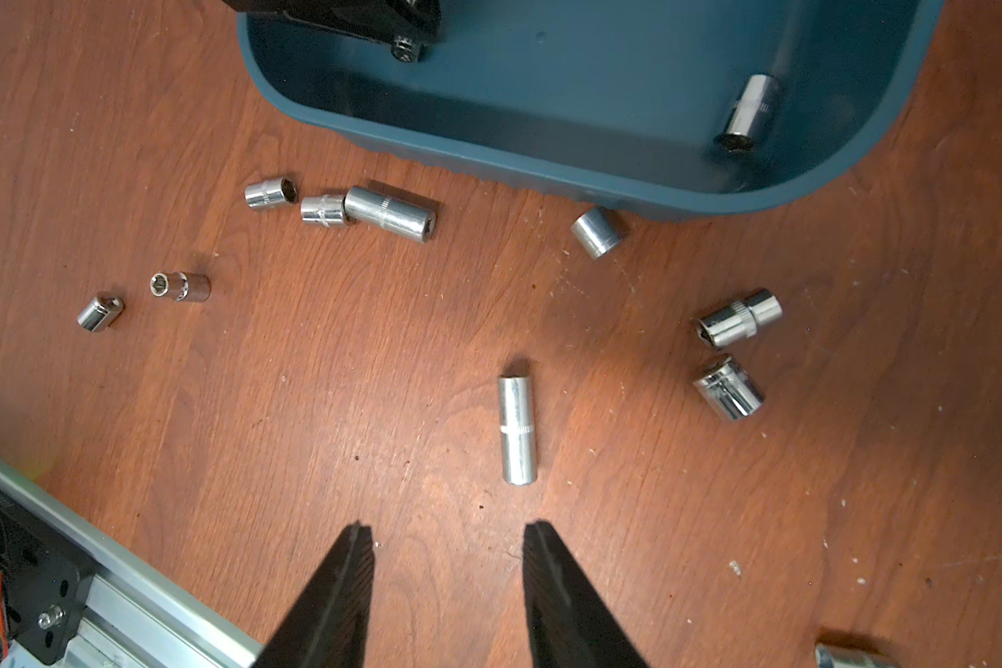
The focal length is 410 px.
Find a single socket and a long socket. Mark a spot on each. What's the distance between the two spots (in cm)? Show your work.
Single socket: pixel (598, 231), depth ≈ 18.8 cm
Long socket: pixel (516, 428), depth ≈ 19.6 cm
Difference in the image plane ≈ 9.3 cm
Depth difference = 19.6 − 18.8 = 0.8 cm
Straight-line distance = √(difference in the image plane² + depth difference²) = √(9.3² + 0.8²) = 9.3 cm
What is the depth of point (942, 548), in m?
0.17
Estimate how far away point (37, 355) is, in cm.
29.3
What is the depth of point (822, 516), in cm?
17.7
